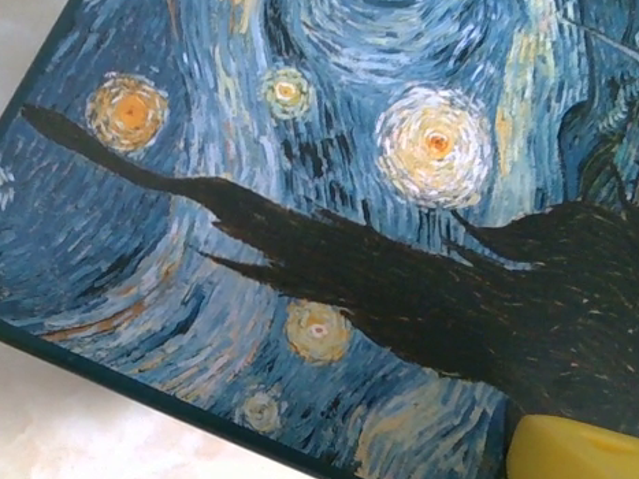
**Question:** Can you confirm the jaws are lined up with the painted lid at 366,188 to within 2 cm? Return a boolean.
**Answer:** false

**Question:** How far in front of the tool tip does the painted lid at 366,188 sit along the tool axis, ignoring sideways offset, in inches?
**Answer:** 0.9 in

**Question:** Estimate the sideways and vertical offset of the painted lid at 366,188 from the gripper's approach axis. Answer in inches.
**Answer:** right by 0.8 in and up by 1.5 in

